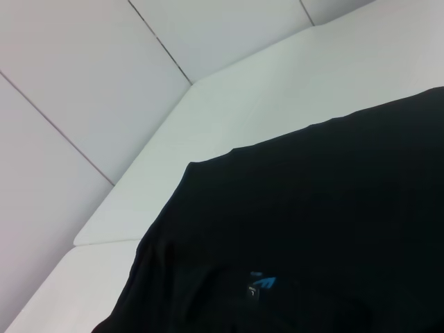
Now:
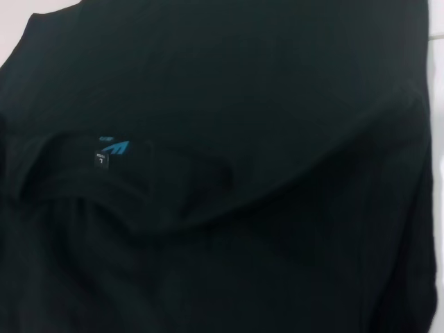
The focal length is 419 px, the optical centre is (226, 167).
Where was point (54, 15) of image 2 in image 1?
[207, 163]
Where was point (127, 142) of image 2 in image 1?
[275, 278]
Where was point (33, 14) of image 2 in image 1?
[190, 162]
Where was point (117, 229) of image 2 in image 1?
out of view
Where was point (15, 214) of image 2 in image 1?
out of view
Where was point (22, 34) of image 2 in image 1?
[181, 178]
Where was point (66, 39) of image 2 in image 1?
[218, 184]
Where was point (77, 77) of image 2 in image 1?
[228, 216]
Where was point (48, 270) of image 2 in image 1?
out of view
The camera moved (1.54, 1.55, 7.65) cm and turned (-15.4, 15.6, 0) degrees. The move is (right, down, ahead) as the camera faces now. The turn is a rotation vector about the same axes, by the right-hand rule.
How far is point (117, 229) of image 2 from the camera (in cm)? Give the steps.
Match in image 1: out of view, so can't triangulate
Depth by eye ≈ 32.4 cm
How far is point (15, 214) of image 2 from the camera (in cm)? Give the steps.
Match in image 1: out of view, so can't triangulate
Depth by eye ≈ 38.7 cm
